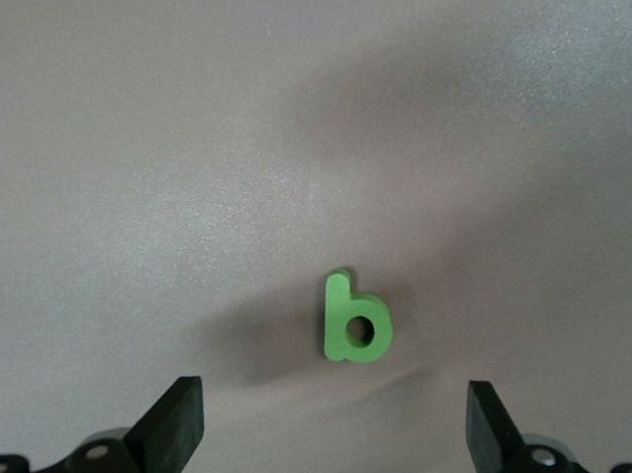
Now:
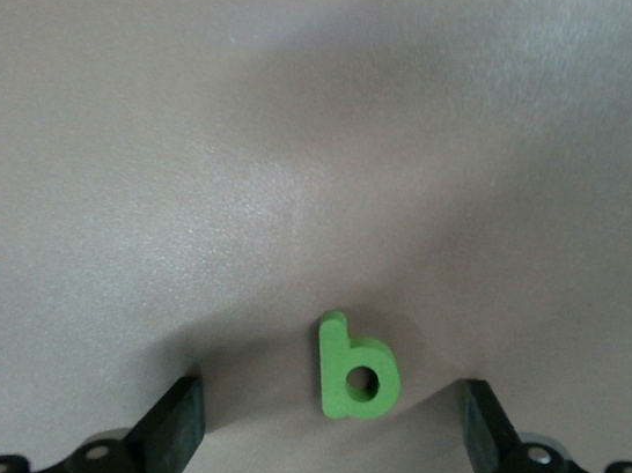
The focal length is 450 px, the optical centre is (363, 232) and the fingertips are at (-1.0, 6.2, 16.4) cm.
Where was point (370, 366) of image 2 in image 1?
[368, 316]
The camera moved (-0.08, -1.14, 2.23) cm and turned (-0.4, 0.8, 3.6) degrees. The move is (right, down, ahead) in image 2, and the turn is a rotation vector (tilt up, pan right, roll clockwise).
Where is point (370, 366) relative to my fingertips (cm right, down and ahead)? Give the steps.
In image 1: (368, 316)
Lens distortion: small
Corrected for the turn = (368, 316) rotated by (0.4, -0.8, -3.6) degrees = (367, 312)
Disparity in y = 312 - 366 = -54 px
Pixels from centre = 312 - 232 = 80 px
Depth = (focal length * move down - pixels from centre * move ahead) / disparity = (450 * (-1.14) - 80 * 2.23) / (-54) = (-513 - 178.4) / (-54) = -691.4 / (-54) = 12.8 cm
Right of the camera = (x - centre x) * depth / focal length = (370 - 363) * 12.8 / 450 = 0.2 cm
Down from the camera = (y - centre y) * depth / focal length = (366 - 232) * 12.8 / 450 = 3.8 cm
From the fingertips = (right, down, depth) - fingertips = (0.2, 3.8, 12.8) - (-1.0, 6.2, 16.4) = (1.2, -2.4, -3.6) cm
Between the fingers? no
